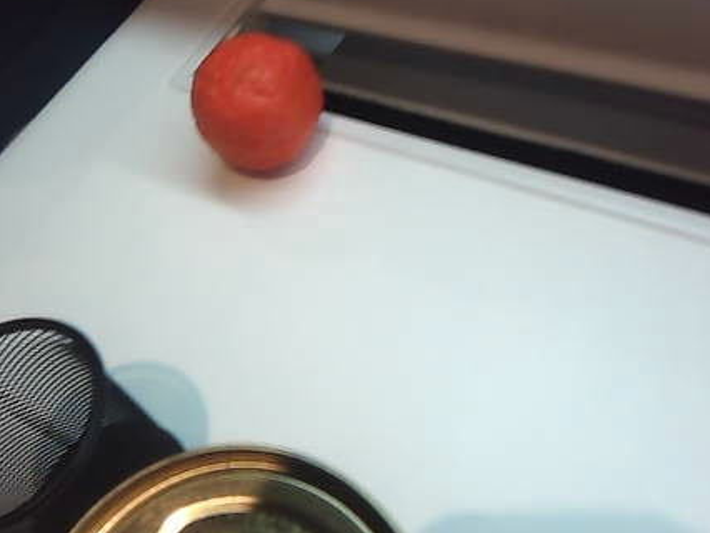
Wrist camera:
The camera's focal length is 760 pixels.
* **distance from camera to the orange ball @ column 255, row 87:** 40.2 cm.
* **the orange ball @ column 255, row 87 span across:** 7.2 cm.
